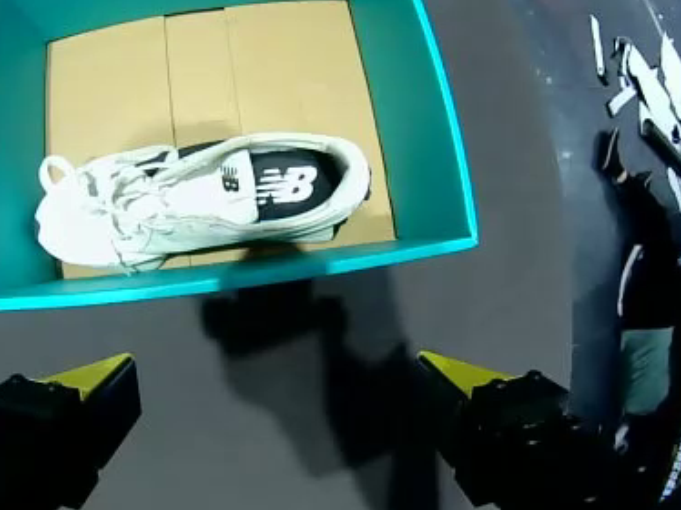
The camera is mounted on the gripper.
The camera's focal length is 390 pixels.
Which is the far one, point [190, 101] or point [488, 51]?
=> point [488, 51]
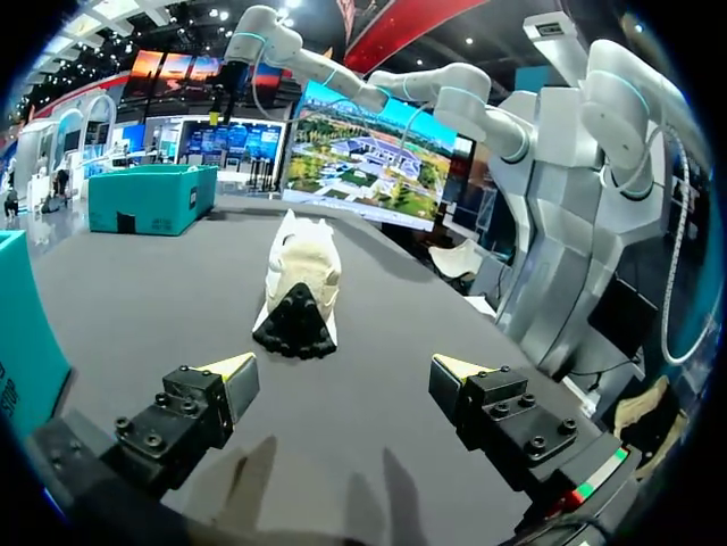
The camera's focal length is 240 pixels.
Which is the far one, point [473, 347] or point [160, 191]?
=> point [160, 191]
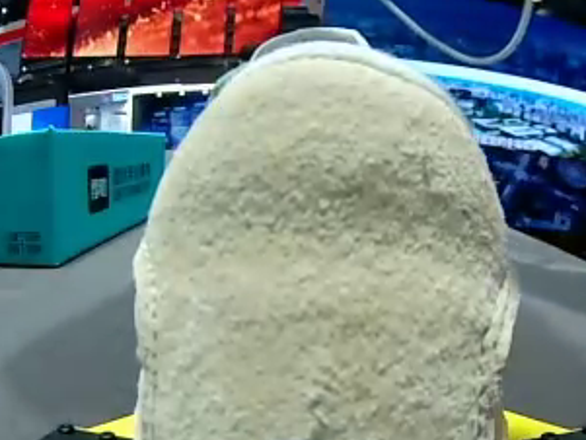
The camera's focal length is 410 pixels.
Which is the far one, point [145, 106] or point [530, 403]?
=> point [145, 106]
